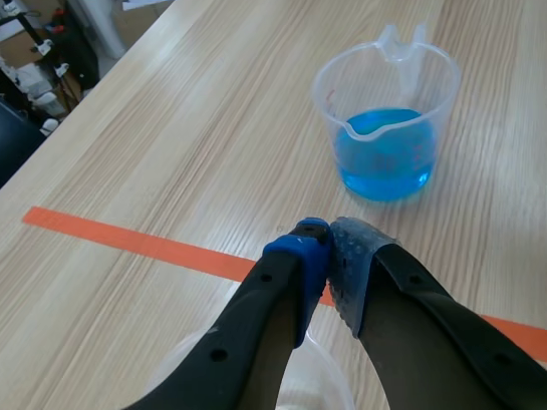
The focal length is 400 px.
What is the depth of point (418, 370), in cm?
7.8
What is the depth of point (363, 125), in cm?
31.1
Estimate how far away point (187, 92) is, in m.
0.452
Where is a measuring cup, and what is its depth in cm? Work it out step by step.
Location: (384, 93)
Edge pixels: (371, 43), (422, 187)
Apparent span = sqrt((422 - 371)^2 + (187 - 43)^2) = 153 px
True span: about 11.0 cm
Distance = focal length * true span / apparent span = 400 * 11.0 / 153 = 28.8 cm
